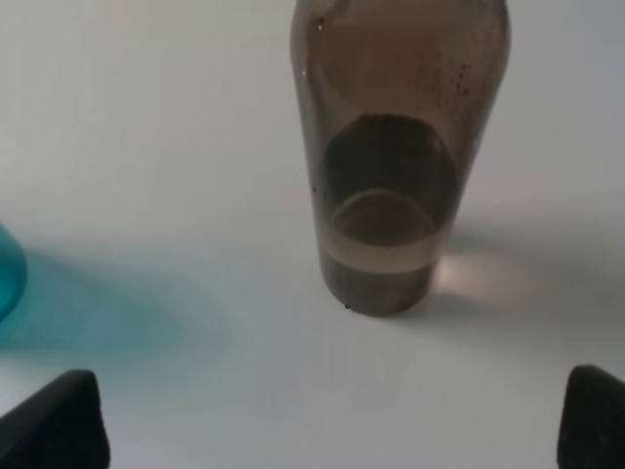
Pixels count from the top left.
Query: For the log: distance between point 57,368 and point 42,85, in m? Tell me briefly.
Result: distance from point 57,368 to point 42,85 is roughly 0.198 m
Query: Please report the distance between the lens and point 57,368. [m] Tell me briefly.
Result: Point 57,368 lies at roughly 0.301 m from the camera.
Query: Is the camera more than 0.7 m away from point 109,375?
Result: No
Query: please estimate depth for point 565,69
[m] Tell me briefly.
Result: In this image, the depth of point 565,69 is roughly 0.377 m.
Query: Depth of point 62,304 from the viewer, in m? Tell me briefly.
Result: Point 62,304 lies at roughly 0.318 m from the camera.
